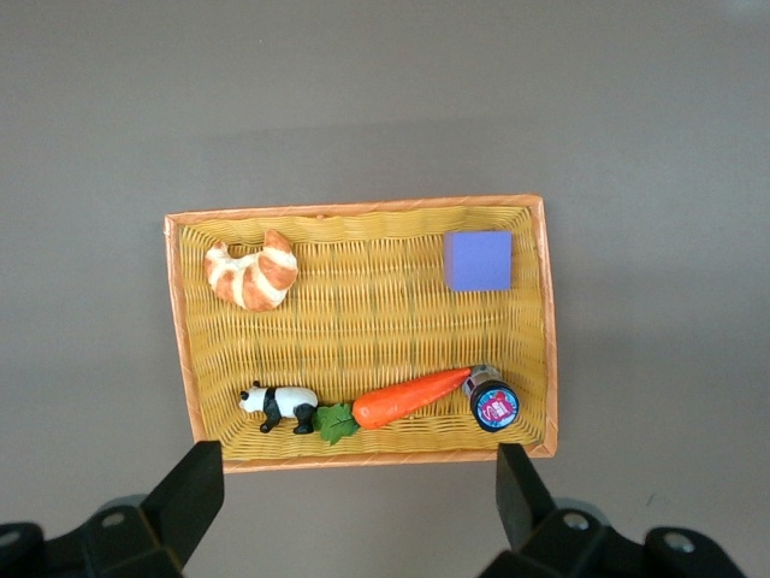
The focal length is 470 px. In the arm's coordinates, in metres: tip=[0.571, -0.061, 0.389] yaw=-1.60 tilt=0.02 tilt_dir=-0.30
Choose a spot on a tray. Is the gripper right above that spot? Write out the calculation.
Tray: at (369, 318)
Spot straight below the gripper: (378, 324)
Error right in the picture ≈ -0.010 m
Error up in the picture ≈ 0.008 m
Picture right, in the arm's axes = (cos(yaw), sin(yaw)) = (cos(-1.60), sin(-1.60)) = (-0.029, -1.000)
Picture up, in the arm's axes = (-sin(yaw), cos(yaw)) = (1.000, -0.029)
Move = error right × picture right + error up × picture up = -0.010 × (-0.029, -1.000) + 0.008 × (1.000, -0.029) = (0.008, 0.010) m
New position = tip + move = (0.571, -0.061) + (0.008, 0.010) = (0.579, -0.051) m
Distance to move = √(0.008² + 0.010²) = 0.013 m
Lined up (within 0.02 m)? 0.013 < 0.02, so yes
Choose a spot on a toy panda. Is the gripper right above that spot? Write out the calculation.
Toy panda: at (279, 402)
Spot straight below the gripper: (378, 324)
Error right in the picture ≈ -0.114 m
Error up in the picture ≈ -0.083 m
Picture right, in the arm's axes = (cos(yaw), sin(yaw)) = (cos(-1.60), sin(-1.60)) = (-0.029, -1.000)
Picture up, in the arm's axes = (-sin(yaw), cos(yaw)) = (1.000, -0.029)
Move = error right × picture right + error up × picture up = -0.114 × (-0.029, -1.000) + (-0.083) × (1.000, -0.029) = (-0.080, 0.116) m
New position = tip + move = (0.571, -0.061) + (-0.080, 0.116) = (0.491, 0.055) m
Distance to move = √((-0.080)² + 0.116²) = 0.141 m
Lined up (within 0.02 m)? 0.141 ≥ 0.02, so no
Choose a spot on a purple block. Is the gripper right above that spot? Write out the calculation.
Purple block: at (477, 255)
Spot straight below the gripper: (378, 324)
Error right in the picture ≈ 0.104 m
Error up in the picture ≈ 0.077 m
Picture right, in the arm's axes = (cos(yaw), sin(yaw)) = (cos(-1.60), sin(-1.60)) = (-0.029, -1.000)
Picture up, in the arm's axes = (-sin(yaw), cos(yaw)) = (1.000, -0.029)
Move = error right × picture right + error up × picture up = 0.104 × (-0.029, -1.000) + 0.077 × (1.000, -0.029) = (0.074, -0.106) m
New position = tip + move = (0.571, -0.061) + (0.074, -0.106) = (0.645, -0.167) m
Distance to move = √(0.074² + (-0.106)²) = 0.129 m
Lined up (within 0.02 m)? 0.129 ≥ 0.02, so no
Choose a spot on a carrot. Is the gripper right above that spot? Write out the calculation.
Carrot: at (378, 408)
Spot straight below the gripper: (378, 324)
Error right in the picture ≈ -0.002 m
Error up in the picture ≈ -0.092 m
Picture right, in the arm's axes = (cos(yaw), sin(yaw)) = (cos(-1.60), sin(-1.60)) = (-0.029, -1.000)
Picture up, in the arm's axes = (-sin(yaw), cos(yaw)) = (1.000, -0.029)
Move = error right × picture right + error up × picture up = -0.002 × (-0.029, -1.000) + (-0.092) × (1.000, -0.029) = (-0.092, 0.005) m
New position = tip + move = (0.571, -0.061) + (-0.092, 0.005) = (0.479, -0.056) m
Distance to move = √((-0.092)² + 0.005²) = 0.092 m
Lined up (within 0.02 m)? 0.092 ≥ 0.02, so no
